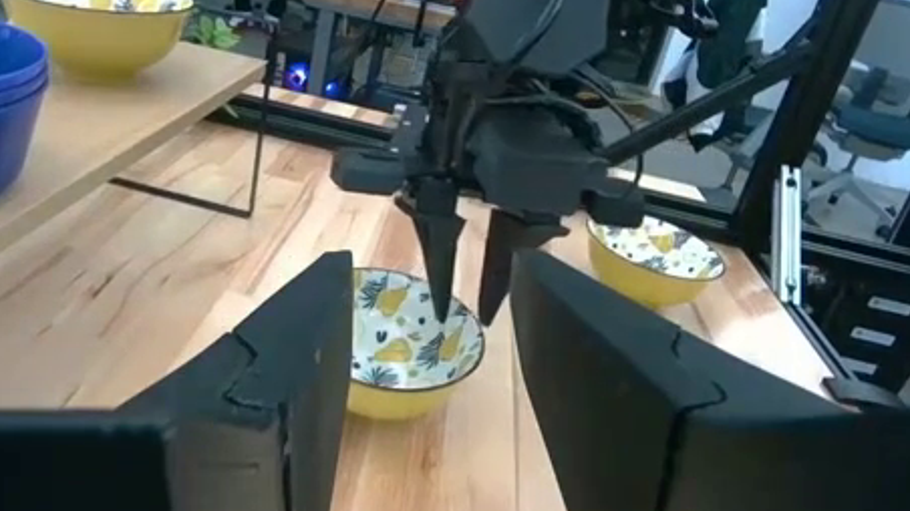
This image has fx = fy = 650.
lateral gap from the jaws to the cobalt blue mini bowl at (x=1, y=99): 157 millimeters to the left
fingertips to the patterned bowl at (x=417, y=355): 358 millimeters
fingertip approach offset of the cobalt blue mini bowl at (x=1, y=99): 148 millimeters
